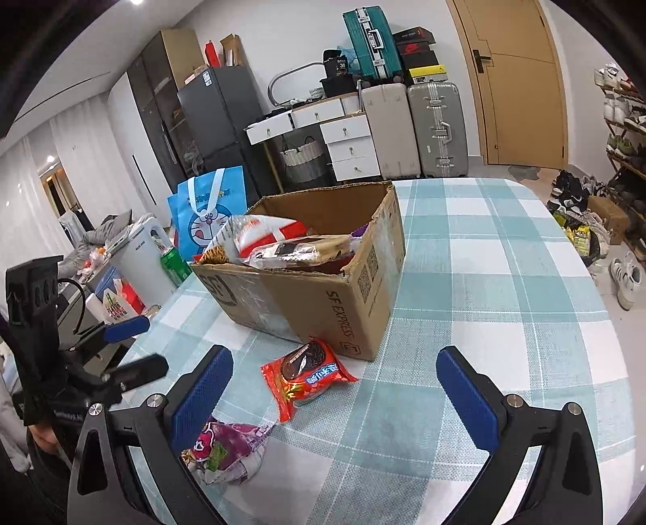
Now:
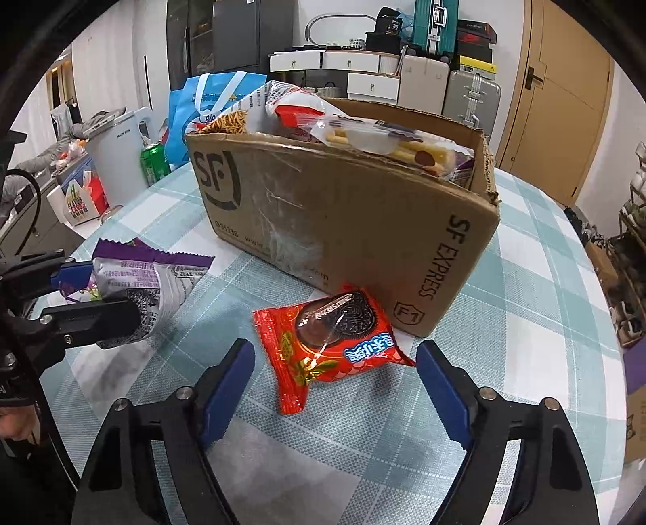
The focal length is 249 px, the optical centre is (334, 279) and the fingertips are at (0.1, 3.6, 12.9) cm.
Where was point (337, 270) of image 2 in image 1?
[302, 331]
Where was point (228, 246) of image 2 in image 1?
[242, 328]
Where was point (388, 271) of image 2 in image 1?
[322, 326]
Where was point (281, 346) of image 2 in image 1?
[277, 384]
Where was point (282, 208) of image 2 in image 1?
[258, 303]
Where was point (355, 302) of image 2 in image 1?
[311, 348]
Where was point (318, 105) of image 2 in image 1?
[266, 230]
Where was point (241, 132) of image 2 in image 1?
[223, 258]
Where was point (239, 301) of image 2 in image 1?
[254, 362]
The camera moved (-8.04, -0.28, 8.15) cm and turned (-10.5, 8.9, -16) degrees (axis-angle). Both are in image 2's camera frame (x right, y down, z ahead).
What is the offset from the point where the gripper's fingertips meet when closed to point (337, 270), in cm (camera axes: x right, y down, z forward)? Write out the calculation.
Match in image 1: (302, 331)
Lens distortion: small
Without the rotation = (302, 331) rotated by (10.5, -8.9, 16) degrees = (256, 270)
Disparity in x = 256 - 337 = -81 px
Pixels from centre = 256 - 334 = -78 px
Depth = (focal length * move right - pixels from centre * move ahead) / disparity = (249 * (-8.04) - (-78) * 8.15) / (-81) = (-2001.96 - (-635.7)) / (-81) = -1366.26 / (-81) = 16.9 cm
Right of the camera = (x - centre x) * depth / focal length = (337 - 334) * 16.9 / 249 = 0.2 cm
Down from the camera = (y - centre y) * depth / focal length = (270 - 279) * 16.9 / 249 = -0.6 cm
Offset = (right, down, depth) - fingertips = (0.2, -0.6, 16.9) - (0.1, 3.6, 12.9) = (0.1, -4.2, 4.0) cm
Would closing now pinch that exact spot? no
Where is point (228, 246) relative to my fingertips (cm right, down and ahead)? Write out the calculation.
Match in image 1: (242, 328)
Lens distortion: small
Without the rotation = (242, 328) rotated by (10.5, -8.9, 16) degrees = (192, 250)
Disparity in x = 192 - 228 = -36 px
Pixels from centre = 192 - 334 = -142 px
Depth = (focal length * move right - pixels from centre * move ahead) / disparity = (249 * (-8.04) - (-142) * 8.15) / (-36) = (-2001.96 - (-1157.3)) / (-36) = -844.66 / (-36) = 23.5 cm
Right of the camera: about -10.8 cm
Down from the camera: about -3.3 cm
Offset = (right, down, depth) - fingertips = (-10.8, -3.3, 23.5) - (0.1, 3.6, 12.9) = (-10.9, -6.9, 10.6) cm
Would closing now pinch that exact spot? no
